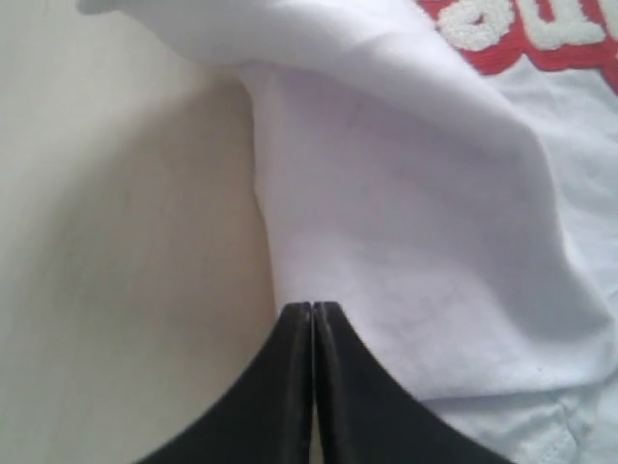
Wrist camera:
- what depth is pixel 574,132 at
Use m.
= 0.208
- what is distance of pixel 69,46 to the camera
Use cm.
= 16.4
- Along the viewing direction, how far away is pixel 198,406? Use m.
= 0.139
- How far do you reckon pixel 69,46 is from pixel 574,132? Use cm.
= 20.3
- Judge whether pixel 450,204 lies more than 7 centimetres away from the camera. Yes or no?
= yes
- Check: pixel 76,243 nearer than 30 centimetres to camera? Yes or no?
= yes
